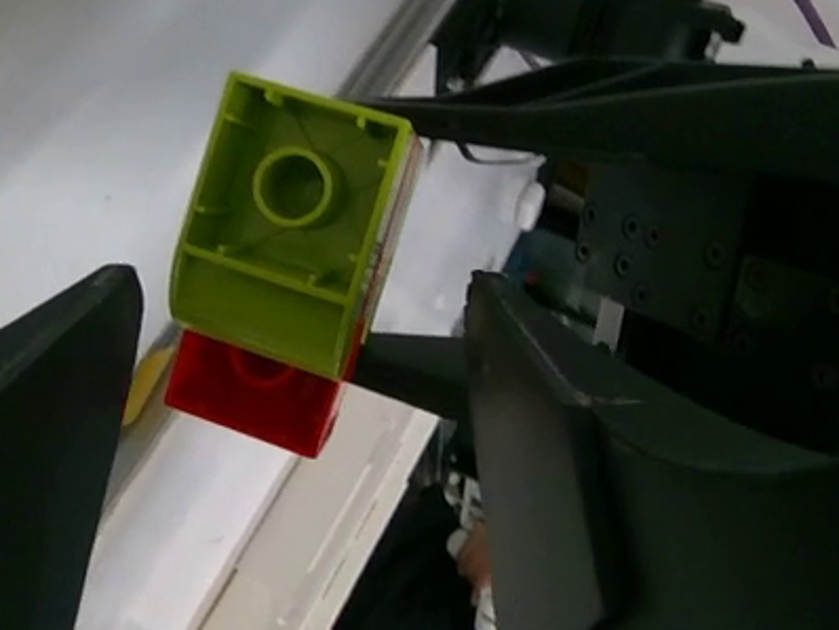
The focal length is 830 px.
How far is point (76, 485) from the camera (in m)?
0.116
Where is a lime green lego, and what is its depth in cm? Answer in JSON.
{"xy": [296, 201], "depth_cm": 14.2}
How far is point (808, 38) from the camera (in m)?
0.790
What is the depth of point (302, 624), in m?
0.541
